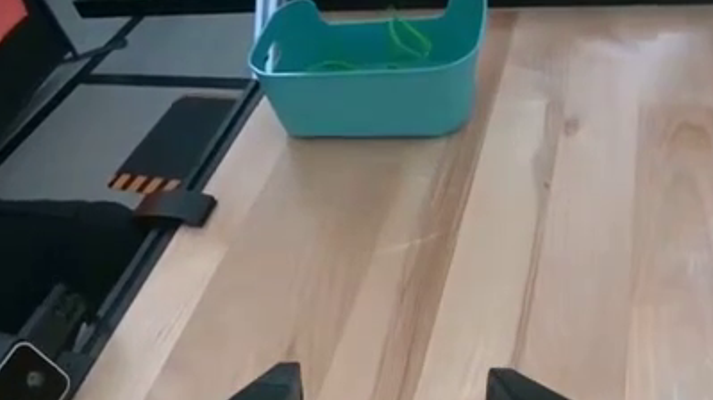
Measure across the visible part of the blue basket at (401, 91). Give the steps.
Real size ≈ 13.6 cm
Edge pixels: (259, 75), (476, 58)
Apparent size = √((476 − 259)² + (75 − 58)²) = 218 px
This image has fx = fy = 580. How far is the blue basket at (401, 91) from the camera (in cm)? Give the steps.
Depth = focal length × real size ÷ apparent size = 580 × 13.6 ÷ 218 = 36.2 cm
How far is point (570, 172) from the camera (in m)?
0.35
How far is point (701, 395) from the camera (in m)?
0.26
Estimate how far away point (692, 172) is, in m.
0.33
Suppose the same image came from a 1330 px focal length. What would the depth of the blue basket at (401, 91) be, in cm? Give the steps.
Depth = focal length × real size ÷ apparent size = 1330 × 13.6 ÷ 218 = 83.0 cm
